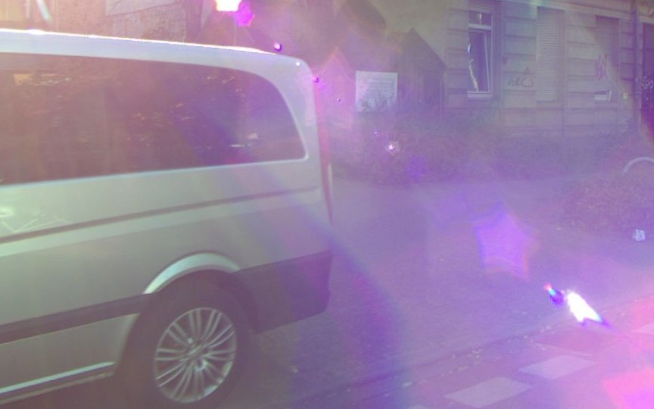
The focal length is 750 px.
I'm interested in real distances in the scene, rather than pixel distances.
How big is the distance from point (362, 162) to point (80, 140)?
8.86m

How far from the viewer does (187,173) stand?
377 centimetres

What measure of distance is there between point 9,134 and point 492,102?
1351 cm

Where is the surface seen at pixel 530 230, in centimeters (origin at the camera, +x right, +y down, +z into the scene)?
(237, 28, 875)

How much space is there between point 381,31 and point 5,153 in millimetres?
13233

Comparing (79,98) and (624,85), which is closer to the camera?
(79,98)

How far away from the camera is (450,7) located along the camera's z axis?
14557 mm

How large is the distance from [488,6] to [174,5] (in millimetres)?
11344

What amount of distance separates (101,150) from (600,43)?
17.3 m

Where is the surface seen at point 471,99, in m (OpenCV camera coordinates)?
(2.97, -2.07, 15.22)

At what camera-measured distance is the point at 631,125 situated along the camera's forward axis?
16.8 m

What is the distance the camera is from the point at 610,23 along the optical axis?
60.8ft

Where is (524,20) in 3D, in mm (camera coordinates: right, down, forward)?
(4349, -3863, 16058)

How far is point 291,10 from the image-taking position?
57.7 feet

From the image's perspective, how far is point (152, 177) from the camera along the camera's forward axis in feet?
12.1

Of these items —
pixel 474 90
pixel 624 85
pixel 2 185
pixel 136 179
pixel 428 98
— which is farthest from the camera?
pixel 624 85

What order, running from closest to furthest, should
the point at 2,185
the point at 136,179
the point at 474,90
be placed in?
the point at 2,185 → the point at 136,179 → the point at 474,90

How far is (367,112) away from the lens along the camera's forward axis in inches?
469

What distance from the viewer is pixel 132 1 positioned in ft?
83.1

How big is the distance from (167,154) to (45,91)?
0.91 m

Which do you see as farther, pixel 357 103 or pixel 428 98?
pixel 428 98

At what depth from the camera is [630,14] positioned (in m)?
18.7
